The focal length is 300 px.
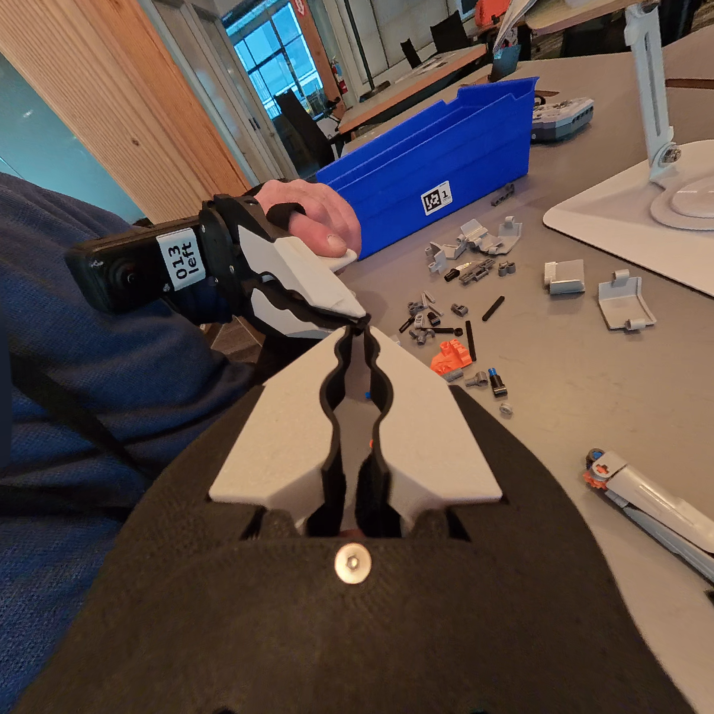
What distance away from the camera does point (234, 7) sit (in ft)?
14.02

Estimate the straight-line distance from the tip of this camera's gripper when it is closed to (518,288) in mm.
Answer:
197

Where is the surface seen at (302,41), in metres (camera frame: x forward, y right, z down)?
(4.932, -0.897, -5.201)

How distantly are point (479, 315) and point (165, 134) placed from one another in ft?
2.08

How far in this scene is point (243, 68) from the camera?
4.88 meters

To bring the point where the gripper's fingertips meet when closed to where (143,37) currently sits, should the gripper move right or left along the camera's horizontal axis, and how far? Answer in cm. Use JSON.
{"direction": "left", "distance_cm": 36.9}

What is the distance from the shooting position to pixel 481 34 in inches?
150.80

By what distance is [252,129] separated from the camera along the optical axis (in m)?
4.41

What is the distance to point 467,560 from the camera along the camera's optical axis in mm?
50

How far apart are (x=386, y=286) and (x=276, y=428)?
0.32 m

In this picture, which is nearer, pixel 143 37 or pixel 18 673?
pixel 18 673

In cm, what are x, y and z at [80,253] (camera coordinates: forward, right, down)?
(16.9, -15.6, -5.8)

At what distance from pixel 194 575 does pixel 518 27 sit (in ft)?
18.10

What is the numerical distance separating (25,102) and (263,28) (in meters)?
4.52

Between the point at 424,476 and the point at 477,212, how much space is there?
16.91 inches

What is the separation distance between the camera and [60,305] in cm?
21.2

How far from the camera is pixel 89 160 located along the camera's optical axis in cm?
240.9

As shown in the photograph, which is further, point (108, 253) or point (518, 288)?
point (518, 288)

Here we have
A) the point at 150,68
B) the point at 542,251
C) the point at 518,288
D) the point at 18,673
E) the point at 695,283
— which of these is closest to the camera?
the point at 18,673

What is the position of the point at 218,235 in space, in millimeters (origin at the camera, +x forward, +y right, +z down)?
(202, -93, -82)

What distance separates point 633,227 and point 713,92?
289 millimetres

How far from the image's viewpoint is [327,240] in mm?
183

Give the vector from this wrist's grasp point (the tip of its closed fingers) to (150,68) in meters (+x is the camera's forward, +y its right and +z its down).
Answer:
(0.362, -0.354, -0.480)

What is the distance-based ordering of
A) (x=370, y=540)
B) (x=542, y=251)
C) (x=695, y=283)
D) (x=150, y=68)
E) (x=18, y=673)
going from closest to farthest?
1. (x=370, y=540)
2. (x=18, y=673)
3. (x=695, y=283)
4. (x=542, y=251)
5. (x=150, y=68)

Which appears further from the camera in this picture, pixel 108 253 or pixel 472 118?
pixel 472 118

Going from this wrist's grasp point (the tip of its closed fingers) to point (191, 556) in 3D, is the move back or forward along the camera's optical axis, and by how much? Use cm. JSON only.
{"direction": "back", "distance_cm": 9.9}

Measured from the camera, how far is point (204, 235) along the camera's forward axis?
8.76 inches
